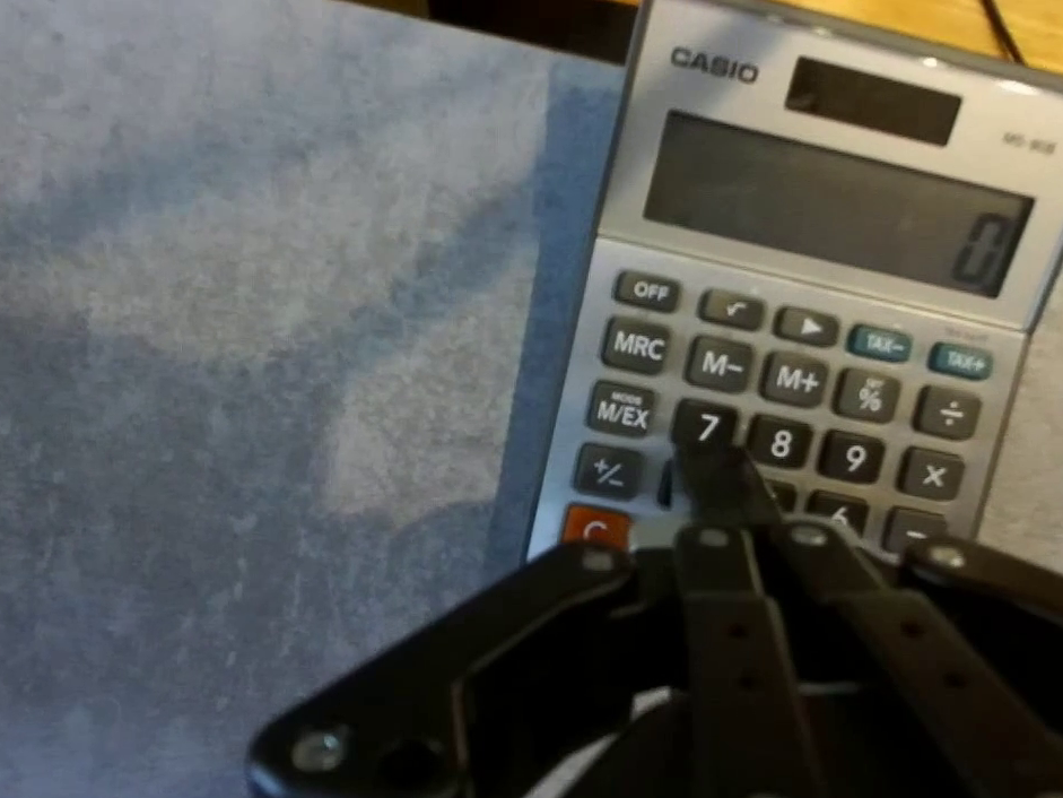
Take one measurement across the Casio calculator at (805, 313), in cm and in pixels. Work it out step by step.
Physical span ≈ 10.1 cm
Edge pixels: (589, 268), (1023, 360)
Span in the image = √((1023 - 589)² + (360 - 268)²) = 444 px
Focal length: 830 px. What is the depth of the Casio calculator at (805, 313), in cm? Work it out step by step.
Depth = focal length × physical span / span in the image = 830 × 10.1 / 444 = 18.9 cm
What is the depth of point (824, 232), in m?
0.18
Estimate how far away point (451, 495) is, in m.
0.20
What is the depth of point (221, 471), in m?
0.19
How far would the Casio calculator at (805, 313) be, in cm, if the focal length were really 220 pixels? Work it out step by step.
Depth = focal length × physical span / span in the image = 220 × 10.1 / 444 = 5.0 cm
